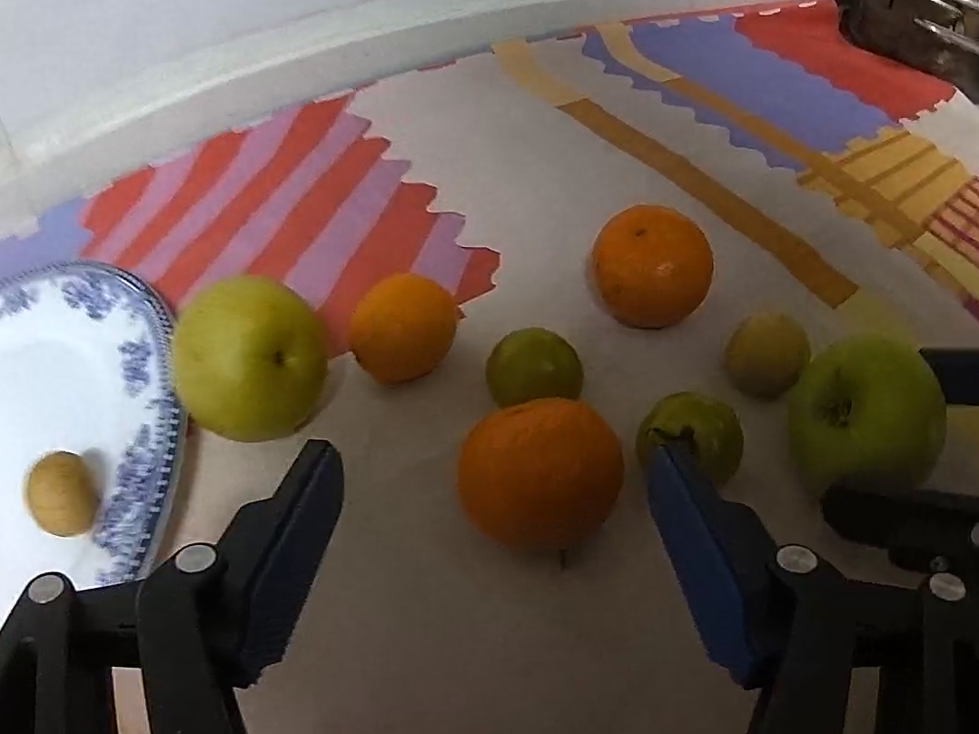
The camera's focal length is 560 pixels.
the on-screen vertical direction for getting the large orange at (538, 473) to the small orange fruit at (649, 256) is up
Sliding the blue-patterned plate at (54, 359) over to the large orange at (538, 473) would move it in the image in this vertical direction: down.
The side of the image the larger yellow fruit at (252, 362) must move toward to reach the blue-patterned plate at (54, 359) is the left.
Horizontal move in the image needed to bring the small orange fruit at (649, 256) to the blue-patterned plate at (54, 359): left.
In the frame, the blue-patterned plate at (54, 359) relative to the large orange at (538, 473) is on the left.
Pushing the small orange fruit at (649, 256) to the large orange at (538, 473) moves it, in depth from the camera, closer
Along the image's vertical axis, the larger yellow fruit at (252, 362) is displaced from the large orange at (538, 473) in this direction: up.
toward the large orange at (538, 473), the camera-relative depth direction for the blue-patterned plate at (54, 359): closer
